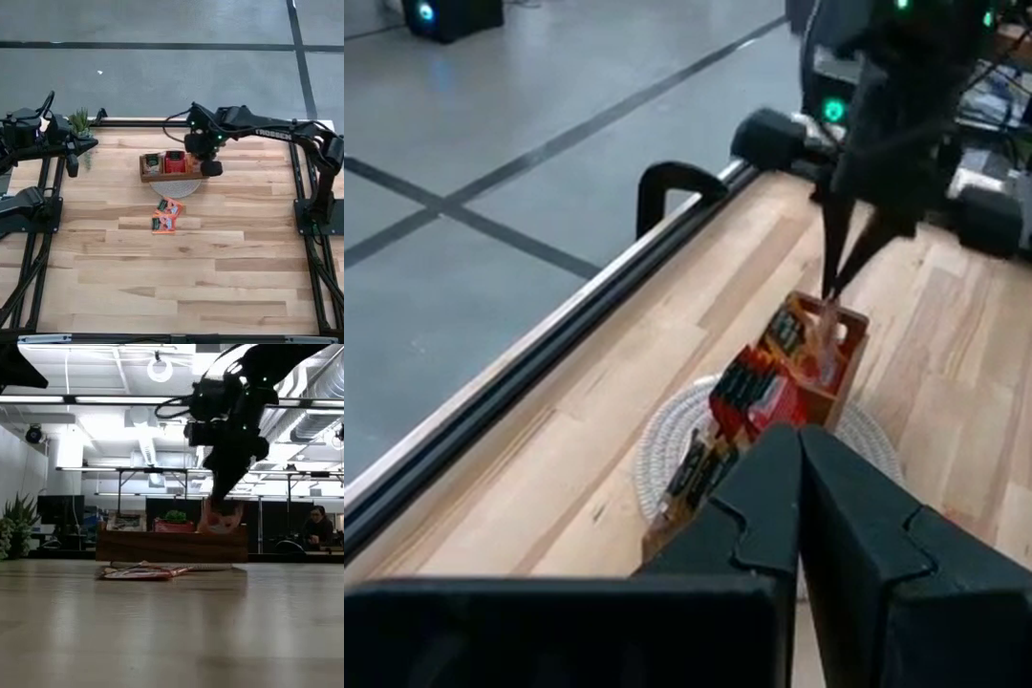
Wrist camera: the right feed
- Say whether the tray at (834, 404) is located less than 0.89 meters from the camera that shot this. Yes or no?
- Yes
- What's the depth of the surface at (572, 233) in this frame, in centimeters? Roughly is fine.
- 211 centimeters
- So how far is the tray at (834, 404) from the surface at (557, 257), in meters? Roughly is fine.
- 1.68 meters
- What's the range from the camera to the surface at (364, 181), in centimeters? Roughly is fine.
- 225 centimeters
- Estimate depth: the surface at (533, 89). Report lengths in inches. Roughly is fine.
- 116 inches
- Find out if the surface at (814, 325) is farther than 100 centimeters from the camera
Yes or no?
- No
